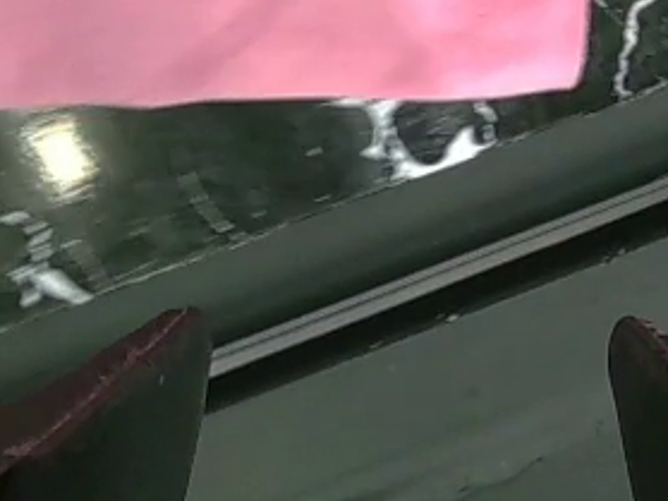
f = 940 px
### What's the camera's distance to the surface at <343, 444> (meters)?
About 0.250 m.

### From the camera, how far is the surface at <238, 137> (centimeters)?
About 19.4 cm.

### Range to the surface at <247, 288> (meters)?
About 0.219 m.

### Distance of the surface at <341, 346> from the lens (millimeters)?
About 235 mm.

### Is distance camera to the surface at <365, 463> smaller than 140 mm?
Nope.

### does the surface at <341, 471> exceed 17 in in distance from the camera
Nope.

